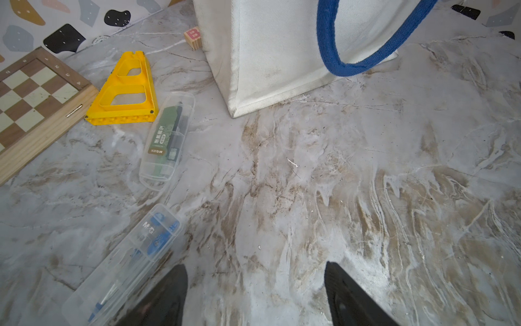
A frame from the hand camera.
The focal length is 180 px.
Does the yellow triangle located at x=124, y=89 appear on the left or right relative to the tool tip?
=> I'd say left.
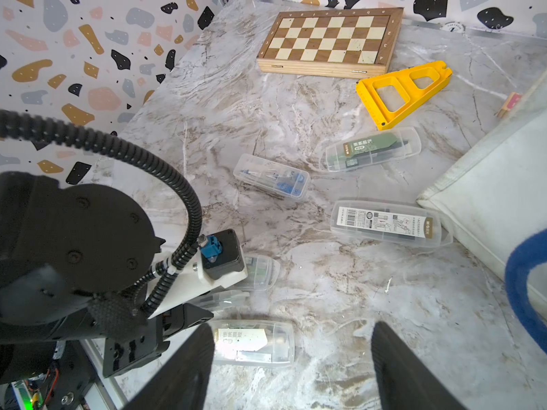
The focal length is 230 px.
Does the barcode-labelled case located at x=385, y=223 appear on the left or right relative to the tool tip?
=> I'd say right.
